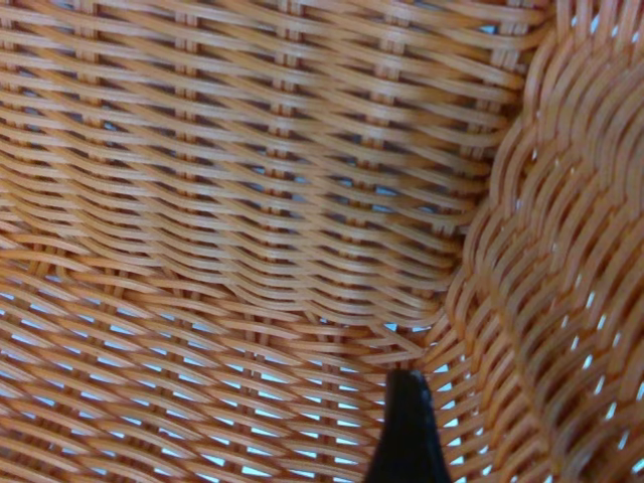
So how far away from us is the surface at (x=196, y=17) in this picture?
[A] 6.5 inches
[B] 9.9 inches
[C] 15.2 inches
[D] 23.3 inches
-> A
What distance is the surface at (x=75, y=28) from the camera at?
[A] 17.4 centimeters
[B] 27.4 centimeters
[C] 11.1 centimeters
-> A
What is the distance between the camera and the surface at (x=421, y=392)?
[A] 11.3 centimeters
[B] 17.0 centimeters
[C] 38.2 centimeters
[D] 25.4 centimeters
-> A
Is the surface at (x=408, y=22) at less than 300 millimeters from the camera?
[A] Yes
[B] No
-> A
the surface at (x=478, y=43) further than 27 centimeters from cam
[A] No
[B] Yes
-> A
